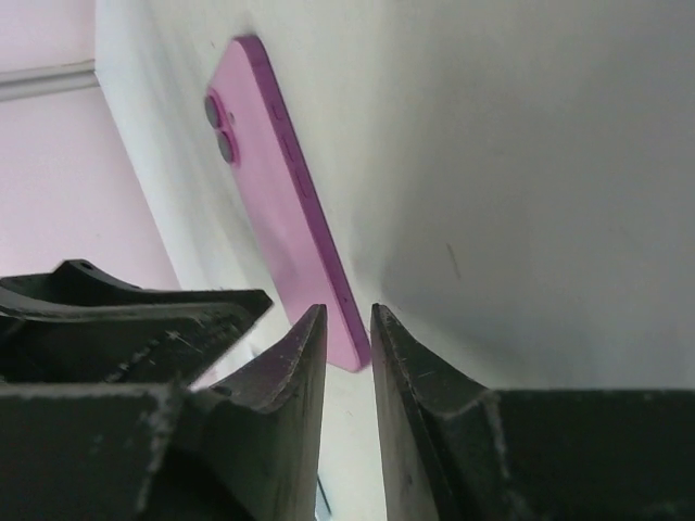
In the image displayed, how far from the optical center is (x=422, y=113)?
0.394 ft

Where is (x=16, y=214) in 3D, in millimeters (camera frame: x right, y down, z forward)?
(-474, -59, 608)

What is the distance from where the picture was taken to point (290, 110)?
0.592ft

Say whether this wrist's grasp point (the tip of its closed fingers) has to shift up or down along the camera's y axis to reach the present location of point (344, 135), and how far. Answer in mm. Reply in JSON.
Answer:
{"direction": "up", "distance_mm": 61}

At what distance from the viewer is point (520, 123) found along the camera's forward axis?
0.10 m

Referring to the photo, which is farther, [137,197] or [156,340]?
[137,197]

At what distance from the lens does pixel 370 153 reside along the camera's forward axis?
0.15 metres

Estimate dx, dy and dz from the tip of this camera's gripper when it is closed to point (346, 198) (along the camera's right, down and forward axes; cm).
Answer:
(0.1, -4.0, 1.9)

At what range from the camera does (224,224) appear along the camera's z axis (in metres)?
0.33

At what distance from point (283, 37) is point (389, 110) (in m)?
0.07

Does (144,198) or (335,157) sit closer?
(335,157)

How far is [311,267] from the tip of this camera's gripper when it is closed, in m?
0.05

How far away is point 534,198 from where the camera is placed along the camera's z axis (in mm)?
99

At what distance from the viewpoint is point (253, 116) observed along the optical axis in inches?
7.27

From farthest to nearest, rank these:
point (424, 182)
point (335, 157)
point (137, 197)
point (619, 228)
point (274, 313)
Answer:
point (137, 197), point (274, 313), point (335, 157), point (424, 182), point (619, 228)

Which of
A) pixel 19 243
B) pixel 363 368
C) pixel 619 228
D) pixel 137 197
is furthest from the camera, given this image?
pixel 137 197

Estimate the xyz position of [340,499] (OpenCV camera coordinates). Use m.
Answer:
(-0.004, 0.186, 0.319)

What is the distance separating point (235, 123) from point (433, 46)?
12.3 cm

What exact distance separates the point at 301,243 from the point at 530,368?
4.38 inches

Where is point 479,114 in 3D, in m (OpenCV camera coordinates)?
(0.033, -0.035, 0.104)

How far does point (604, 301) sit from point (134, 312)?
17.3 centimetres

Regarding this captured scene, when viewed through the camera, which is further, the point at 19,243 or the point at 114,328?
the point at 19,243

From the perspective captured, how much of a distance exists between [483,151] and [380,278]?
74 mm

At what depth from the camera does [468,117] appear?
0.11m

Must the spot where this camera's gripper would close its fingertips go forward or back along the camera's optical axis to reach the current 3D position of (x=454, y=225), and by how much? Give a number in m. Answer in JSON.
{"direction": "back", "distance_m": 0.025}

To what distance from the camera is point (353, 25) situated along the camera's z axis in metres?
0.13

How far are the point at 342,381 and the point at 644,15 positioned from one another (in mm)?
205
